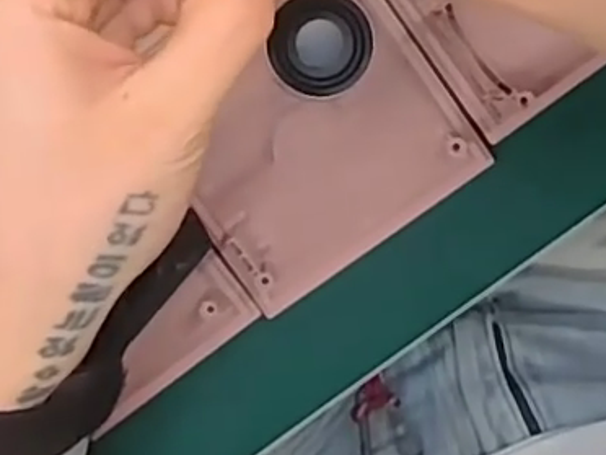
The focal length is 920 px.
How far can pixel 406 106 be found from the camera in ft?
1.152

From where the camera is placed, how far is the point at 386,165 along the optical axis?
35.6 cm

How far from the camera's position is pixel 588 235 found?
50.3 cm

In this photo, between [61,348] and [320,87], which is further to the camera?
[320,87]

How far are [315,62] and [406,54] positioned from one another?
0.035m

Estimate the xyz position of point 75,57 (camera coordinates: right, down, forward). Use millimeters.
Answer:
(-51, -38, 205)

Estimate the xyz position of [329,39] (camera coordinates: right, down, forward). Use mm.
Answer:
(10, -71, 343)

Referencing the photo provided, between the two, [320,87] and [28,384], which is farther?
[320,87]

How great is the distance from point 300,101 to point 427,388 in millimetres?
175

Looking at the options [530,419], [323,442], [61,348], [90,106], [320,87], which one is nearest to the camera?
[90,106]

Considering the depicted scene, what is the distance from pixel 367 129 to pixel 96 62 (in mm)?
162

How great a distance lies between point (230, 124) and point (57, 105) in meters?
0.149

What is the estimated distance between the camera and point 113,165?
0.685 feet

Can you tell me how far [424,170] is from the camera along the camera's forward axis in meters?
0.356

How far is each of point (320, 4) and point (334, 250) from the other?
0.096 meters

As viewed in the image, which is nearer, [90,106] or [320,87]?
[90,106]

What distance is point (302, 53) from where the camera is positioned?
343mm

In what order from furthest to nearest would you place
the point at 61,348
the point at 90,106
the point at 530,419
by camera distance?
1. the point at 530,419
2. the point at 61,348
3. the point at 90,106

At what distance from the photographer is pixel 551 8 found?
0.203 meters

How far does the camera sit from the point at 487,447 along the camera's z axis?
427mm

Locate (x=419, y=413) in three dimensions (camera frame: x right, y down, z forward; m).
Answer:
(0.056, 0.088, 0.449)

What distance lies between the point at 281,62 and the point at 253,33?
0.134 meters

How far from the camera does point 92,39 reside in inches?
8.23
